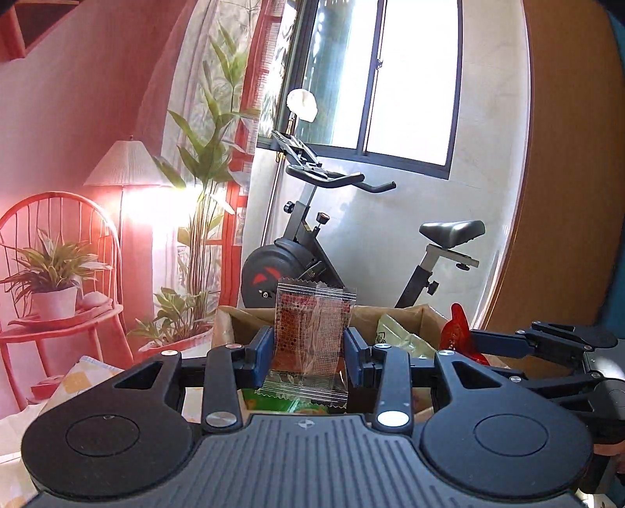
Determine whether the spot at pixel 86,143 is positioned at a distance of less than 14 inches from the camera.
no
I need to know if the spot at pixel 438,149 is closer than 100 inches to the camera.
yes
Does the spot at pixel 304,34 lie farther from the camera than the spot at pixel 156,250?
yes
From the camera's point of view, which is nearer: the spot at pixel 166,194 or the spot at pixel 406,106?
spot at pixel 166,194
Find the distance between the spot at pixel 152,73 and the camera. Give it in inches. Round it. Just the number.
23
Could you work out the distance between the spot at pixel 304,34 and the spot at pixel 438,149 in inches? Round it. Just the number.
47
